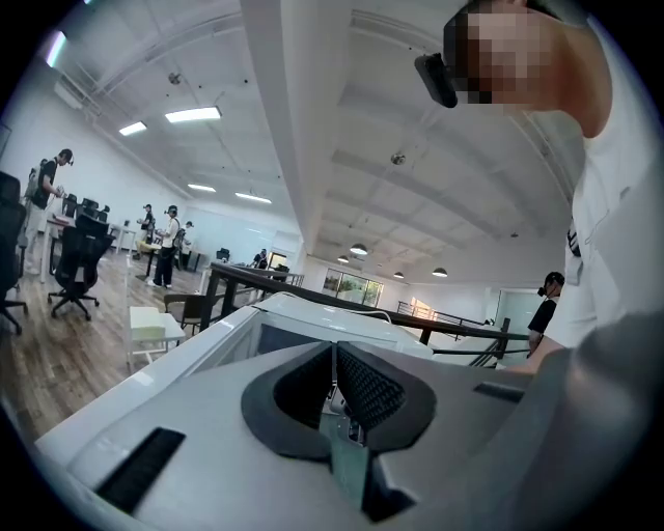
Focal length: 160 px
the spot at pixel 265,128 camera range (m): 2.54
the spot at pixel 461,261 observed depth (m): 5.06
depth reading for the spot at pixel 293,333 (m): 0.38
